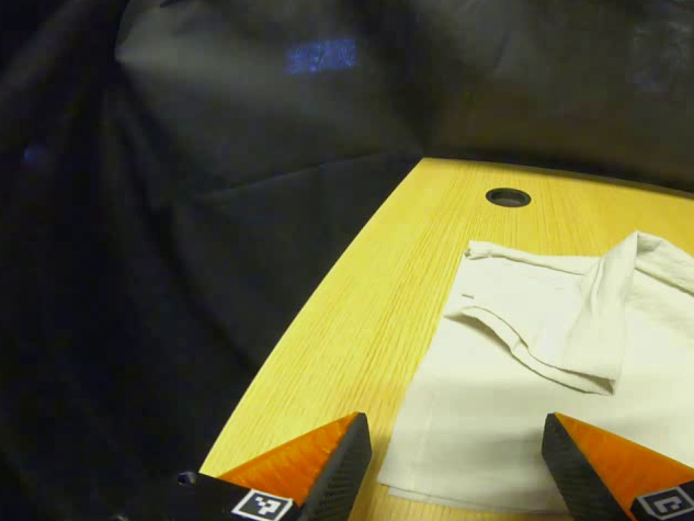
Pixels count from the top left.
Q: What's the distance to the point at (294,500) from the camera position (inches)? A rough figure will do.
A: approximately 3 inches
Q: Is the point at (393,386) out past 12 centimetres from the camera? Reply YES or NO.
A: YES
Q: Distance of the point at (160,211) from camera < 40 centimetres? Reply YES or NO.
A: NO
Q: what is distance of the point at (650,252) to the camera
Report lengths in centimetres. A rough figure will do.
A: approximately 19 centimetres
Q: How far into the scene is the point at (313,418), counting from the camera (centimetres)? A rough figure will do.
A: approximately 17 centimetres
